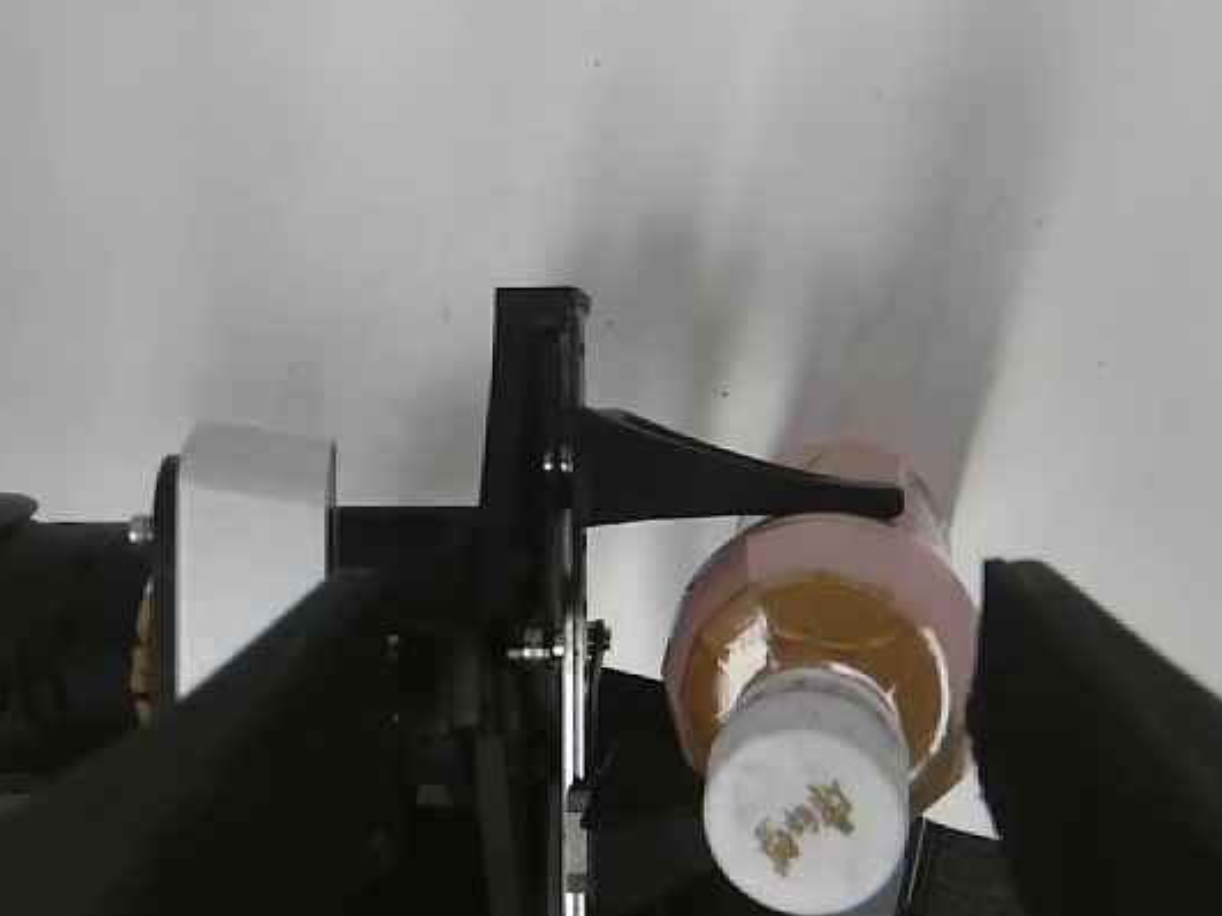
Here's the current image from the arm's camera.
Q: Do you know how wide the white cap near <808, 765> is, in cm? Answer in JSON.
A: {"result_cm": 2.9}
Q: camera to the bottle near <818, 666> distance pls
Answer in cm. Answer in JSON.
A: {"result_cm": 18.5}
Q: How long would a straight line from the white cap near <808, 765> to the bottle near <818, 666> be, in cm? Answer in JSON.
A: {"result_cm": 2.5}
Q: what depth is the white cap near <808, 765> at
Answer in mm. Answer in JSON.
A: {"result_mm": 161}
